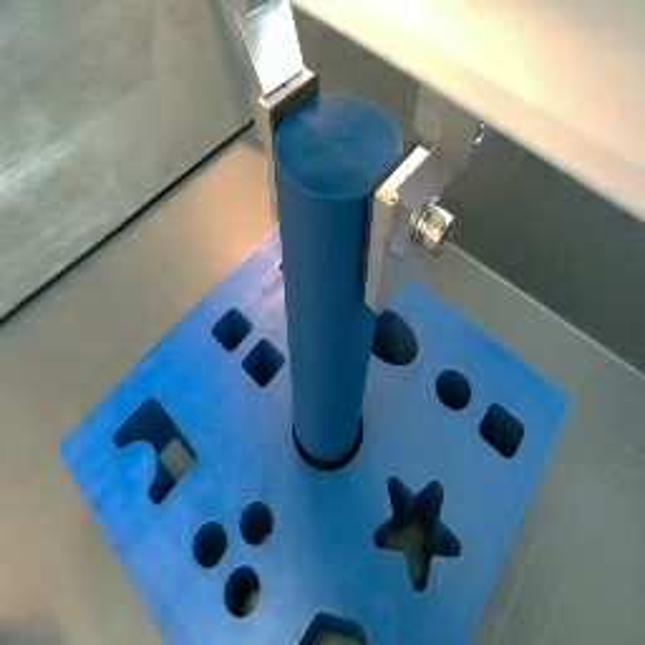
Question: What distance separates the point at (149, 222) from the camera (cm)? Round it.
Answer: Around 40 cm

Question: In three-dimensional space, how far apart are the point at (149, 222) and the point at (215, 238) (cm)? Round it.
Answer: Around 7 cm

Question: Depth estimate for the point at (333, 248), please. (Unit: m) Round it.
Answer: Around 0.12 m

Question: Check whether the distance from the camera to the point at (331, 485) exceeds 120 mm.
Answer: Yep

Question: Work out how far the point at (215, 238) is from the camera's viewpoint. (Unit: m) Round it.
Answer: Around 0.39 m

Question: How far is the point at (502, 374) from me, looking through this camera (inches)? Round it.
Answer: Around 10 in

